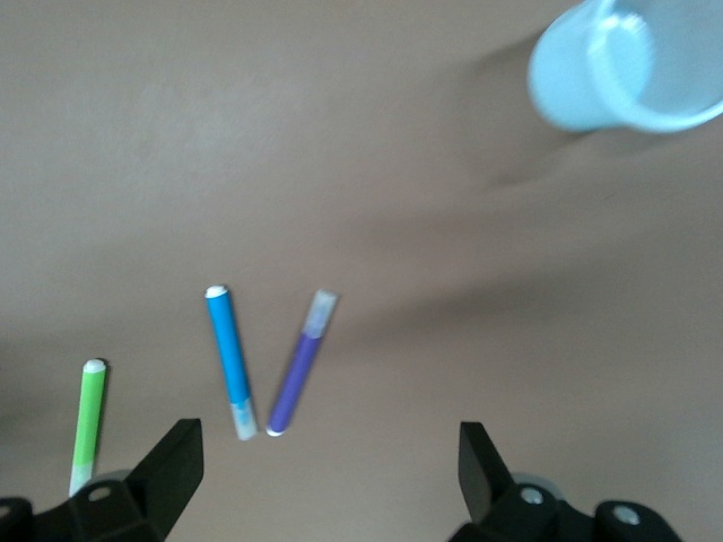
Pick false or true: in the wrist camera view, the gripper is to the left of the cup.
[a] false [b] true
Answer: b
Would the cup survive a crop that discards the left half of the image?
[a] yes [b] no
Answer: a
